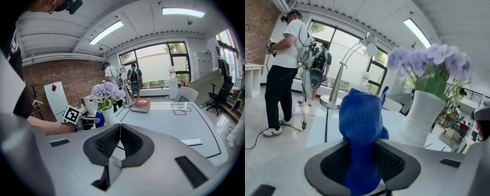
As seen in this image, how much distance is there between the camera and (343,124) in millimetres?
104

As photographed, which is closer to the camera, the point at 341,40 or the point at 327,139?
the point at 327,139

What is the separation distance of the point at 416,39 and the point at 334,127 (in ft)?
10.84

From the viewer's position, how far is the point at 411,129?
138 millimetres

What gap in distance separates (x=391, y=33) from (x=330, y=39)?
7.042ft

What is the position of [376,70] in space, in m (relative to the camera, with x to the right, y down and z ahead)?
(0.388, -1.210, 3.383)

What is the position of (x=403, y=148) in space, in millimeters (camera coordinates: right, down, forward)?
(41, 57, 79)

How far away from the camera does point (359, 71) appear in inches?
123.76

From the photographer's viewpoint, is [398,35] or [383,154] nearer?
[383,154]

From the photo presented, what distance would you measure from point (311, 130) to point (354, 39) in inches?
133.93

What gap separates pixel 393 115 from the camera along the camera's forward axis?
0.70 metres

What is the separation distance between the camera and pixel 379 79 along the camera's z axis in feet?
11.78

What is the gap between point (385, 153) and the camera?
0.08 m

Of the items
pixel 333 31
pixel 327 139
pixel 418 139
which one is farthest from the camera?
pixel 333 31

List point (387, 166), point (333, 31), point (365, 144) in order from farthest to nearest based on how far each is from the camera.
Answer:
point (333, 31)
point (365, 144)
point (387, 166)

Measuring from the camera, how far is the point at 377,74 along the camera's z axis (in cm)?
347.0

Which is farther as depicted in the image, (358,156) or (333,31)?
(333,31)

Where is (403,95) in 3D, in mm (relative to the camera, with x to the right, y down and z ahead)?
(1577, -109, 3401)

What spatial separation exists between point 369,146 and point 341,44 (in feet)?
10.82

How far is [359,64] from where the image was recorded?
3.05m

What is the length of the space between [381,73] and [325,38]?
2.63 m

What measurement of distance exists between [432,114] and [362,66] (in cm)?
328.5

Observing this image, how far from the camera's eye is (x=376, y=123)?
0.349 ft
